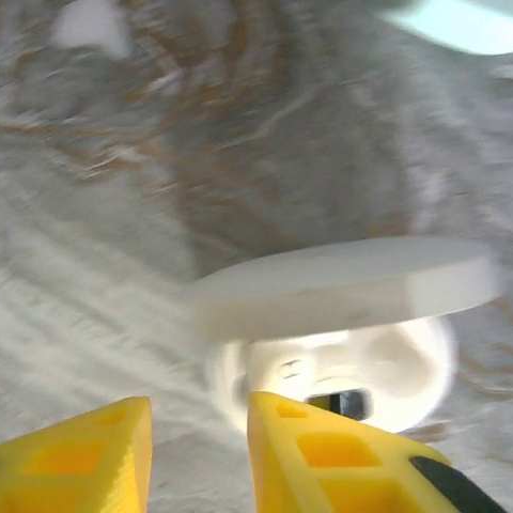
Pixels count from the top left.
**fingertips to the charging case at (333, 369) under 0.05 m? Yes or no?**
Yes.

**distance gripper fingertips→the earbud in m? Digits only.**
0.108

